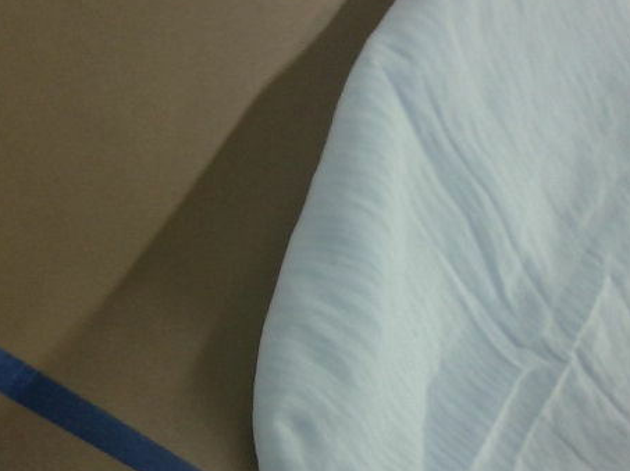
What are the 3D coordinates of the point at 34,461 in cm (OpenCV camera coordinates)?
(-8.0, 6.4, 18.1)

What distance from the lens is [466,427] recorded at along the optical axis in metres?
0.272

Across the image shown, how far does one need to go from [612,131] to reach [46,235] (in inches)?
10.10

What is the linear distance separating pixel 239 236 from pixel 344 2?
0.090 metres

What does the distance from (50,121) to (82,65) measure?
18 mm

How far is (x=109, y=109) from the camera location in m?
0.186

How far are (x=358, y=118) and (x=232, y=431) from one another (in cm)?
11.3

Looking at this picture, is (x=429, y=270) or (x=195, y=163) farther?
(x=429, y=270)

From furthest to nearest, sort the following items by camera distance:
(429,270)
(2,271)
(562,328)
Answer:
(562,328), (429,270), (2,271)

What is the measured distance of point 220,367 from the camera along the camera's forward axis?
0.210 metres

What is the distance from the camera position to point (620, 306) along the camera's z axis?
323 mm

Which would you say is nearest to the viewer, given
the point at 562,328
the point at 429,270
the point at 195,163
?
the point at 195,163

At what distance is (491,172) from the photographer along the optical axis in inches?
10.14

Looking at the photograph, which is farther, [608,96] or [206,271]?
[608,96]

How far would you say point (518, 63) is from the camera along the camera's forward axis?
264mm

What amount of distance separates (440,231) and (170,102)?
0.113 m

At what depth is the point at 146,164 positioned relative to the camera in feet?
0.631

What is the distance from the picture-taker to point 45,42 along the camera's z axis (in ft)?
0.574

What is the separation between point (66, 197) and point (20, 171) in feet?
0.045

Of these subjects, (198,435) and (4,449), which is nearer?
(4,449)

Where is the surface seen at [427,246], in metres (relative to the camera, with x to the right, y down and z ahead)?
(0.043, 0.004, 0.246)

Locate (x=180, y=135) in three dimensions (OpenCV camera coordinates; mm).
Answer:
(-41, -31, 197)

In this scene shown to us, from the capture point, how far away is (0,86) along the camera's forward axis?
17.0 centimetres
